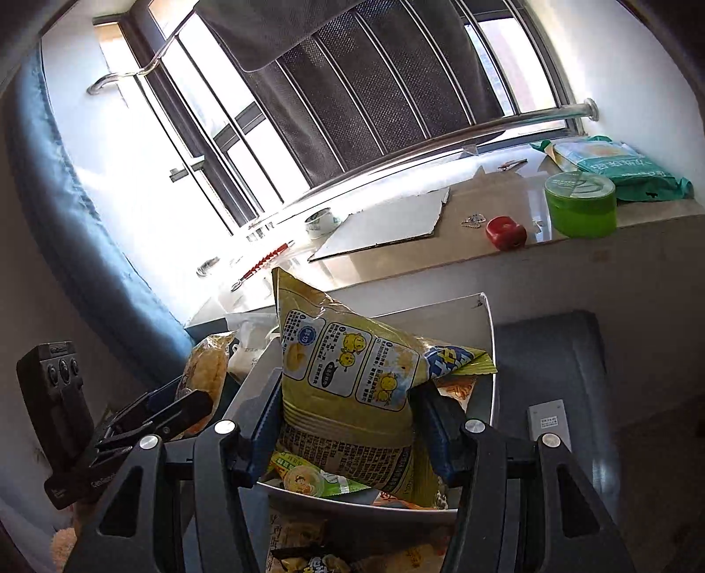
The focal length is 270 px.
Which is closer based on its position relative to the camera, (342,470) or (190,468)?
(190,468)

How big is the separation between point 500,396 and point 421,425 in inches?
9.62

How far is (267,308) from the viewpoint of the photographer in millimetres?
475

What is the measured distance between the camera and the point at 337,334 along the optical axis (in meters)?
0.103

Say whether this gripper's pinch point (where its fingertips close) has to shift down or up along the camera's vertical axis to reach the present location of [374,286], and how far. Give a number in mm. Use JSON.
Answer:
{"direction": "up", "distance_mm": 61}

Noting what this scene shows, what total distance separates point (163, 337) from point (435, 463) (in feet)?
2.238

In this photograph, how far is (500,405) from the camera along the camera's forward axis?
0.851 feet

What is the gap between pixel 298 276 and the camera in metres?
0.520

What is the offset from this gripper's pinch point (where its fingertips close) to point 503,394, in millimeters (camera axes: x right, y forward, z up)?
(182, 139, -68)

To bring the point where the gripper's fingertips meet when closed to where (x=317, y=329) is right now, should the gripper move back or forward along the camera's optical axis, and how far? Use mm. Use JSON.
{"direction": "back", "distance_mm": 24}

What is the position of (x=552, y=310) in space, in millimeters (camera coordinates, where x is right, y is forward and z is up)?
(285, 298, -9)

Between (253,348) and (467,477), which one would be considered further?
(253,348)

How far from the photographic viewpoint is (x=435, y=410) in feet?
0.270

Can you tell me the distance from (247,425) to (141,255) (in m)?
0.758

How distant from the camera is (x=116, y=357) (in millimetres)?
565

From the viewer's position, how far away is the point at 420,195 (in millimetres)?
547

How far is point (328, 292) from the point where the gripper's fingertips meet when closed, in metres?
0.294

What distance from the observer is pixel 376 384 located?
0.093 m

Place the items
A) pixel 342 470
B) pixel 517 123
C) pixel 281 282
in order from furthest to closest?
pixel 517 123
pixel 281 282
pixel 342 470

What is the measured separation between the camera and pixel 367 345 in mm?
99

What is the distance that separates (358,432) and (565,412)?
0.872 feet

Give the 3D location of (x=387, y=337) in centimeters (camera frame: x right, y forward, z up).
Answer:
(1.5, 10.4, -1.3)

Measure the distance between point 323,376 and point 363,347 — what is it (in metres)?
0.018

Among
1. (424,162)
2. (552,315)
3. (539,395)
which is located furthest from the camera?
(424,162)

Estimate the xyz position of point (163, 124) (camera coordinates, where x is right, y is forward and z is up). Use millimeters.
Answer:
(-665, 648, 650)

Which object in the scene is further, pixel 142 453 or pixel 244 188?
pixel 244 188

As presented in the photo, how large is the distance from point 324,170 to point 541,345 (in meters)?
0.709
